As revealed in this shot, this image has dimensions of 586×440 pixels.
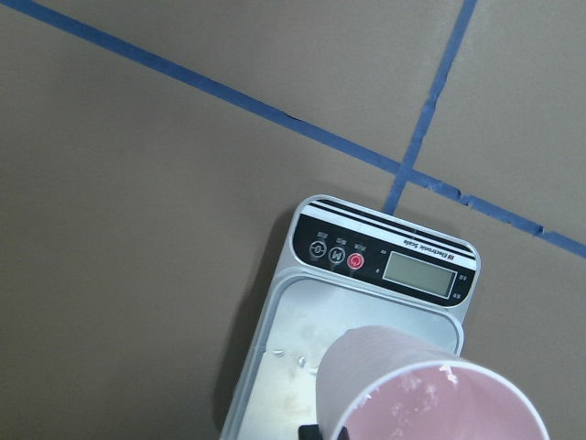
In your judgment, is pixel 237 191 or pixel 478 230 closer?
pixel 237 191

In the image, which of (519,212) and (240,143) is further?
(519,212)

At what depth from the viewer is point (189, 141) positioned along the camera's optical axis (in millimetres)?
305

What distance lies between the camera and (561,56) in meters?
0.341

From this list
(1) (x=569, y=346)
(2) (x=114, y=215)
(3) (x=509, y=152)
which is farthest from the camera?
(1) (x=569, y=346)

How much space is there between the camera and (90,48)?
0.959 ft

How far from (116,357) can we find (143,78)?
7.91 inches

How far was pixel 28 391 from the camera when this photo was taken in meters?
0.303

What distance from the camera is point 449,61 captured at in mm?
328

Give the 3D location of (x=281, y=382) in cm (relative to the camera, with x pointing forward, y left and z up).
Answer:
(30.0, 0.8, -11.3)

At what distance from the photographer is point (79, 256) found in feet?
0.987

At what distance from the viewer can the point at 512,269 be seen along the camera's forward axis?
350 millimetres

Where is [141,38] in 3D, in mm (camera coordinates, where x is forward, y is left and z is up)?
(296, 106, 128)

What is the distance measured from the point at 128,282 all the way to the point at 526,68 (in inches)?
13.70

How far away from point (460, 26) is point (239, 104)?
18.1cm

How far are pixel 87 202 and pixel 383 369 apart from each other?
0.231 meters

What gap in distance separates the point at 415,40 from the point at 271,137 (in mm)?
133

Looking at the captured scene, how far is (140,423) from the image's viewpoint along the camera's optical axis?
1.033ft

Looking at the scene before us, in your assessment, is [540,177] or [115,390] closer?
[115,390]

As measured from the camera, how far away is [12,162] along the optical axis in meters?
0.291

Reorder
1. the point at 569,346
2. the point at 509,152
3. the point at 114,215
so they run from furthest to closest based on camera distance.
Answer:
the point at 569,346 > the point at 509,152 > the point at 114,215

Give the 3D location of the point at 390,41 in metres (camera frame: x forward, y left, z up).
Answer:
(0.321, -0.073, 0.136)

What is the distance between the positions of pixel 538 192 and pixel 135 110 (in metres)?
0.320
